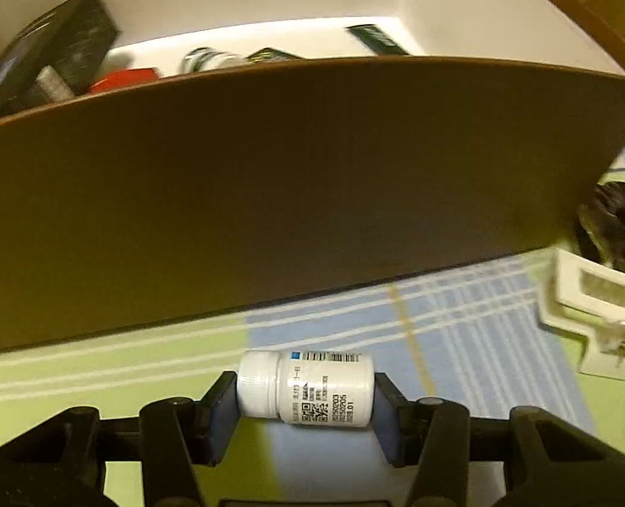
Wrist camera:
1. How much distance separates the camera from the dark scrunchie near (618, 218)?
20.3 centimetres
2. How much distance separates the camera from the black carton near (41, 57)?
19.1 centimetres
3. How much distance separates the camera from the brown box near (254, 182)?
12.4 centimetres
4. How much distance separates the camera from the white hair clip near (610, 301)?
18.5 centimetres
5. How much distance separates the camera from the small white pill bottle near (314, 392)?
13.2 centimetres
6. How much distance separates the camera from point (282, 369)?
13.7 centimetres
